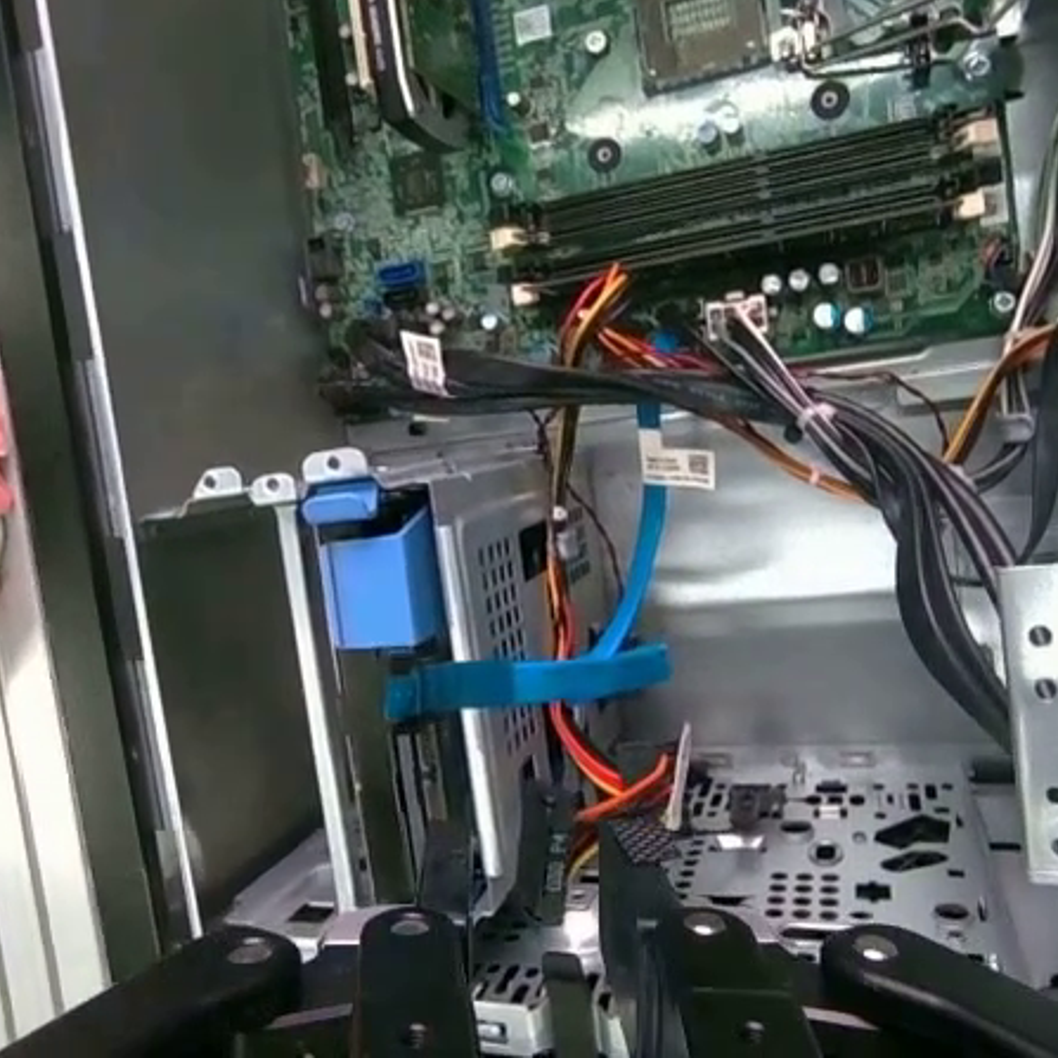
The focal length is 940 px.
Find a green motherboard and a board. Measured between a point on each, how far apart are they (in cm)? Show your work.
Green motherboard: pixel (666, 124), depth ≈ 32.0 cm
Board: pixel (394, 204), depth ≈ 36.1 cm
Difference in the image plane ≈ 9.8 cm
Depth difference = 36.1 - 32.0 = 4.1 cm
Straight-line distance = √(difference in the image plane² + depth difference²) = √(9.8² + 4.1²) = 10.6 cm
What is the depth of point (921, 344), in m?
0.304
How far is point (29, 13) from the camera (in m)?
0.227
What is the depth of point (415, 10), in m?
0.282
